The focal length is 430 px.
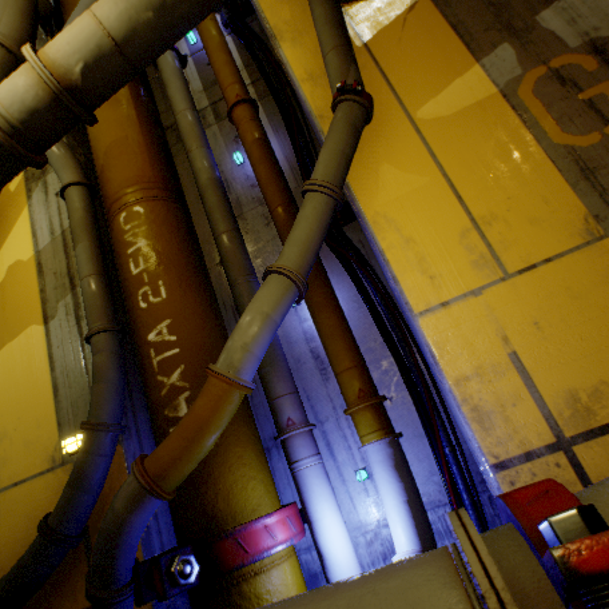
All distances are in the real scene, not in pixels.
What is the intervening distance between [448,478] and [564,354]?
112 centimetres

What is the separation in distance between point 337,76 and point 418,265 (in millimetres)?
1576

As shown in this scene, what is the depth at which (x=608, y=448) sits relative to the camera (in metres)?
2.55

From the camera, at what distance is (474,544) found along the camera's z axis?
1.56m

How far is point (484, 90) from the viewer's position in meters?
3.43

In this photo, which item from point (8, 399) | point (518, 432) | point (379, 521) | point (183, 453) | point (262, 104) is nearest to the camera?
point (183, 453)

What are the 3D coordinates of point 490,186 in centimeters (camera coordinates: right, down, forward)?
(134, -86, 318)

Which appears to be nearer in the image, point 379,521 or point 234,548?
point 234,548

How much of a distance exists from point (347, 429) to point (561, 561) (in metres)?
2.17

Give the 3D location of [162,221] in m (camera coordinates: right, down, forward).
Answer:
(-1.22, -0.71, 3.58)

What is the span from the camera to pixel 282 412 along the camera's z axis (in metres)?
3.09

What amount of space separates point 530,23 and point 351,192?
6.39 feet

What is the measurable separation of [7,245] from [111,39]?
7.96ft

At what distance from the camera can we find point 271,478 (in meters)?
3.10

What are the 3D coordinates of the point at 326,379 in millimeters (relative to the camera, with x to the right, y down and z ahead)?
(171, 618, 3498)

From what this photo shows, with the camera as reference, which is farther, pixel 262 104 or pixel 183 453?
pixel 262 104

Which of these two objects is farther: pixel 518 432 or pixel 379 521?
pixel 379 521

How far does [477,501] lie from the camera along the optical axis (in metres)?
2.97

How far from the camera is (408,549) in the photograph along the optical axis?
100 inches

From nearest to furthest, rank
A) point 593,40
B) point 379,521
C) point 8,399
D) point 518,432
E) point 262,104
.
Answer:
point 518,432
point 379,521
point 593,40
point 8,399
point 262,104

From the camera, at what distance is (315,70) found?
390cm

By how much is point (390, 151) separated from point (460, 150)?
0.52 metres

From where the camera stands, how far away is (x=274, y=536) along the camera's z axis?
2.65 m
